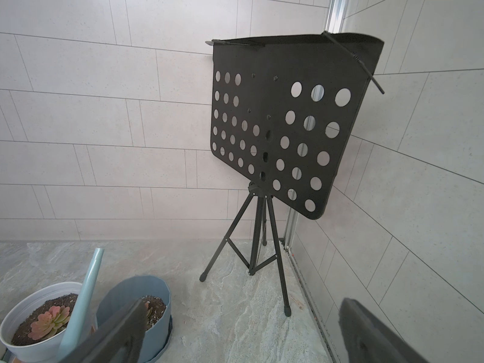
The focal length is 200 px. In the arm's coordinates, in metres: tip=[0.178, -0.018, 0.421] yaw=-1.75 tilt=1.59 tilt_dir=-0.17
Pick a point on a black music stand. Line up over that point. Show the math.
Black music stand: at (283, 125)
Where the gripper would land: below the image
Gap right in the image ≈ 0.074 m
Gap up in the image ≈ 0.344 m
Image right, in the arm's axes = (cos(yaw), sin(yaw)) = (cos(-1.75), sin(-1.75)) = (-0.178, -0.984)
Image up, in the arm's axes = (-sin(yaw), cos(yaw)) = (0.984, -0.178)
Move = gap right × image right + gap up × image up = 0.074 × (-0.178, -0.984) + 0.344 × (0.984, -0.178) = (0.325, -0.134) m
New position = tip + move = (0.178, -0.018) + (0.325, -0.134) = (0.503, -0.152) m
Distance to move = √(0.325² + (-0.134)²) = 0.352 m
Lined up already (within 0.02 m)? 0.352 ≥ 0.02, so no
